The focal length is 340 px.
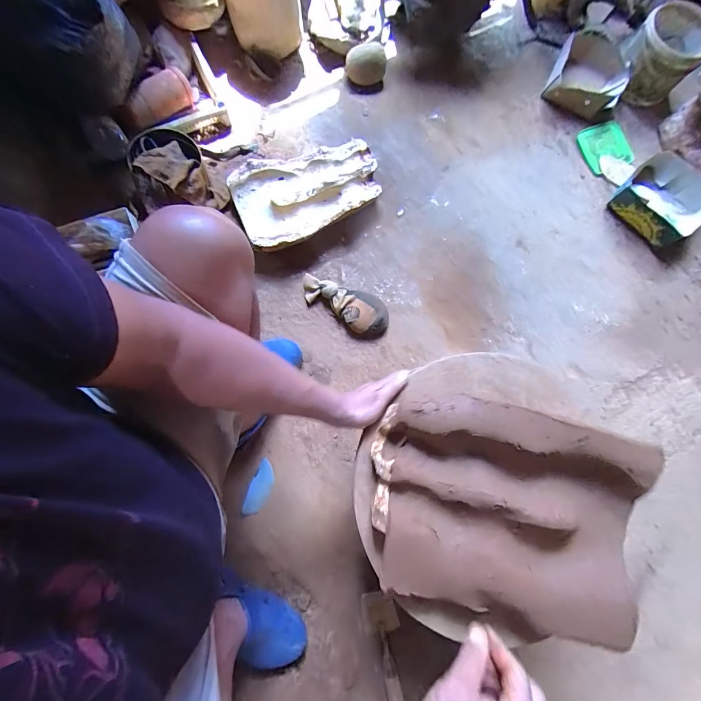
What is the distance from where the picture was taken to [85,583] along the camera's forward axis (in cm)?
20.0

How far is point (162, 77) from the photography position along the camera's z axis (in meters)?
0.773

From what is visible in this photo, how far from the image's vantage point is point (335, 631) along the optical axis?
2.295 ft

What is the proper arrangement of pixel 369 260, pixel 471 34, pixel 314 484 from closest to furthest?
1. pixel 314 484
2. pixel 369 260
3. pixel 471 34

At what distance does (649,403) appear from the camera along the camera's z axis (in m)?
0.807

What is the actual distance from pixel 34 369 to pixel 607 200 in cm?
118.3

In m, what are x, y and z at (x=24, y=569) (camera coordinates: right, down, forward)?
(-0.160, 0.108, 0.165)

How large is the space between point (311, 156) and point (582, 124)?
0.742 meters

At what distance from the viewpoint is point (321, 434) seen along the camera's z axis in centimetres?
76.0

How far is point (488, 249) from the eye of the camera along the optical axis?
846mm

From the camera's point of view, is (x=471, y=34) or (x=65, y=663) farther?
(x=471, y=34)

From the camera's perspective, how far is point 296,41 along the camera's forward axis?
3.154 feet

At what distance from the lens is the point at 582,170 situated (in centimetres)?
88.4

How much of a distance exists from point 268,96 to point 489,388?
0.979 meters

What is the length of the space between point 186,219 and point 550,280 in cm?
84.4

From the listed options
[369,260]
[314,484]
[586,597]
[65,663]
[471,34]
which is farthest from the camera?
[471,34]

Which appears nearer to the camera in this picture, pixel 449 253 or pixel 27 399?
pixel 27 399

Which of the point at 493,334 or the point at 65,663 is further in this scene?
the point at 493,334

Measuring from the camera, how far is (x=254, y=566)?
2.371 feet

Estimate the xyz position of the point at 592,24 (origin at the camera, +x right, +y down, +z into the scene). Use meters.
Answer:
(0.652, -0.876, 0.904)

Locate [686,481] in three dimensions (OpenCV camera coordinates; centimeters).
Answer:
(77.9, 30.3, 77.8)

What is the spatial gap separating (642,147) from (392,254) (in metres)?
0.771

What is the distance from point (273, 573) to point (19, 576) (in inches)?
26.27
